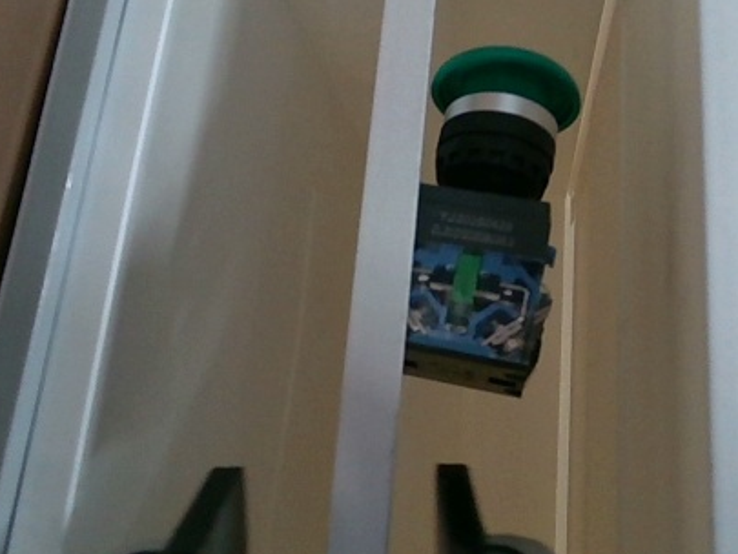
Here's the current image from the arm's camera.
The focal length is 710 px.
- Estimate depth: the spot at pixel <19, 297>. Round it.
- 7 in.
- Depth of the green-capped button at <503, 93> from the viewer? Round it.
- 6 in.
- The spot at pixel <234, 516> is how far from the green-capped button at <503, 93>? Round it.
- 4 in.
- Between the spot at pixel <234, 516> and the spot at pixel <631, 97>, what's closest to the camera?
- The spot at pixel <234, 516>.
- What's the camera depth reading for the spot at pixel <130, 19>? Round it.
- 7 in.
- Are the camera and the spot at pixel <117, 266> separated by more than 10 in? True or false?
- False.
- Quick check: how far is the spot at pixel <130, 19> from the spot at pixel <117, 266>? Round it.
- 3 in.
